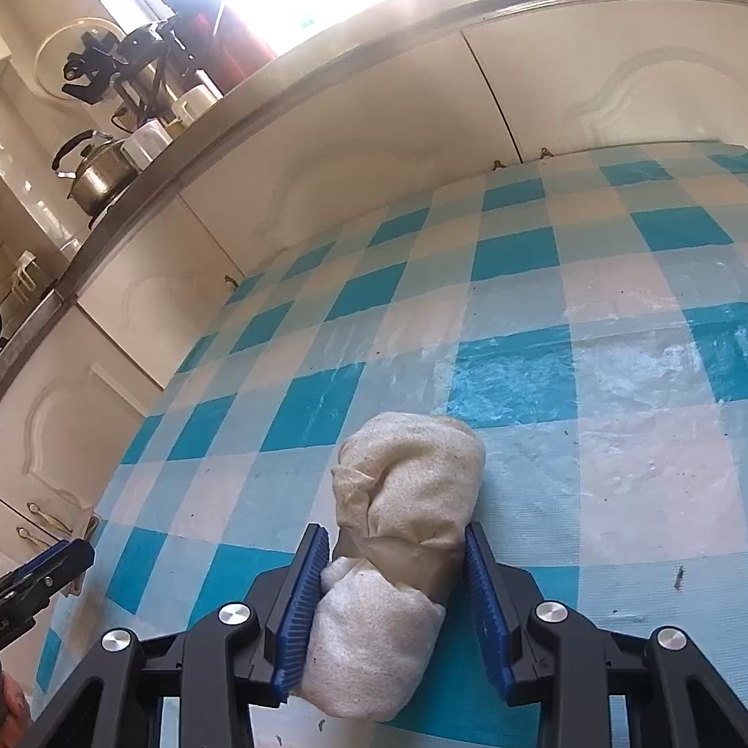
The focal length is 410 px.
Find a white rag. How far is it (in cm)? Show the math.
Pixel: (405, 473)
Edges: (335, 558), (457, 576)
Size in the image = √((457 - 335)² + (576 - 558)²) = 123 px
Physical size ≈ 3.5 cm
Distance = focal length × physical size / size in the image = 410 × 3.5 / 123 = 11.7 cm
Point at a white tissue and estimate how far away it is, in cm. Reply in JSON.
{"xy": [372, 642], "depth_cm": 9.1}
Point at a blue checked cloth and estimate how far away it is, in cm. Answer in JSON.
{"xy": [690, 377], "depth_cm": 12.8}
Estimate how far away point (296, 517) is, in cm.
17.8
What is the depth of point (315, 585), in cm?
10.1
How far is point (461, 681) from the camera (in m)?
0.10
